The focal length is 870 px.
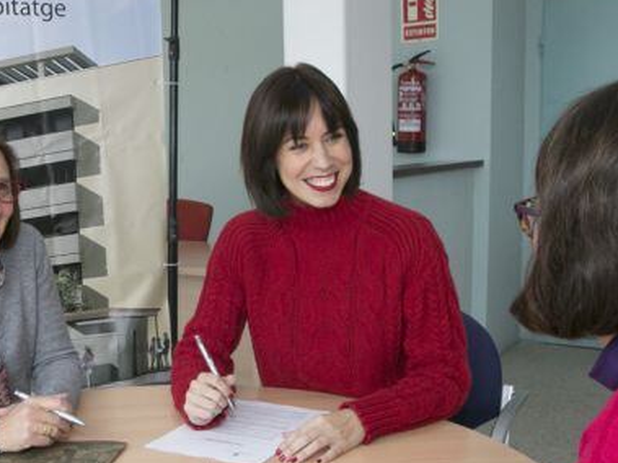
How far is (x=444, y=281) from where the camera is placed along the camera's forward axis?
1855 mm

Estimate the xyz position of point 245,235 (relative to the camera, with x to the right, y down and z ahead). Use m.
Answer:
(-0.15, 0.01, 1.95)

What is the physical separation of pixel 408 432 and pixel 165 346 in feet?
5.55

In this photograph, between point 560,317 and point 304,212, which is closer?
point 560,317

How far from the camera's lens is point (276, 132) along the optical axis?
1859mm

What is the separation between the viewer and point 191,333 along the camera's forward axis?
74.4 inches

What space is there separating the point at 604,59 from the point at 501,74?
0.62 m

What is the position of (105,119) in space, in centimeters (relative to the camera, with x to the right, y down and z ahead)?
(-71, -38, 300)

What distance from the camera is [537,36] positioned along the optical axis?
5.19 m

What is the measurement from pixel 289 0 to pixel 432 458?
6.58 feet

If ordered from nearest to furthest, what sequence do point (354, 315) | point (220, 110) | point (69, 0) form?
point (354, 315), point (69, 0), point (220, 110)

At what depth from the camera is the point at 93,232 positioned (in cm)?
301

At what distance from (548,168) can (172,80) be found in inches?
93.9

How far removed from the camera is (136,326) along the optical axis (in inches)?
121

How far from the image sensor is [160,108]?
307 centimetres

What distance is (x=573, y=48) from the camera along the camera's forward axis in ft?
16.6

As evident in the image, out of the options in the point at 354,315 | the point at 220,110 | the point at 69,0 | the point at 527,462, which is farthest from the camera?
the point at 220,110

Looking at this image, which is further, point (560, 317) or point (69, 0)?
point (69, 0)

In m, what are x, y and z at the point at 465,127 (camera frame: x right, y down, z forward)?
(0.84, -0.55, 4.81)

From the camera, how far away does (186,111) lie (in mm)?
5861

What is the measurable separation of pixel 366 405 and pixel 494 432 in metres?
0.42

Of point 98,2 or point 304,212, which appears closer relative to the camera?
point 304,212

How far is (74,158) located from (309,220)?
1.34 metres
